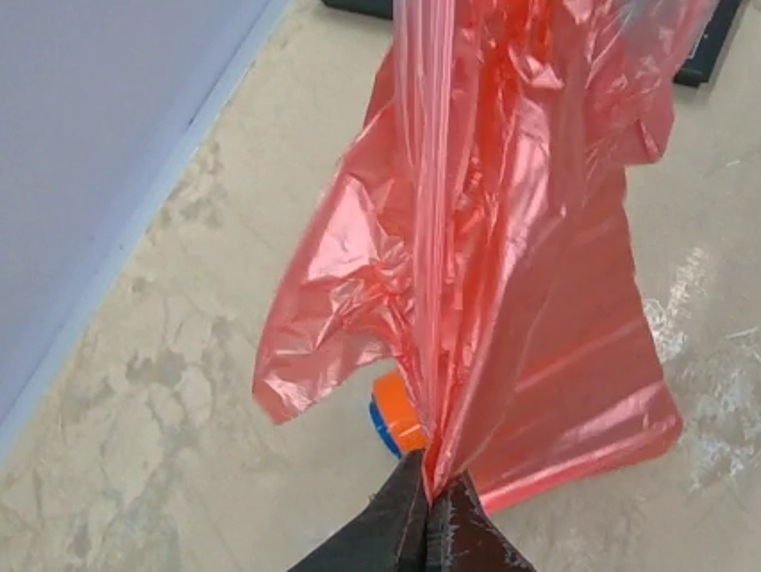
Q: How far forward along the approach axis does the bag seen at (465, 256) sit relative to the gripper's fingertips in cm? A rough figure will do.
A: roughly 2 cm
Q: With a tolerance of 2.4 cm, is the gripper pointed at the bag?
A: no
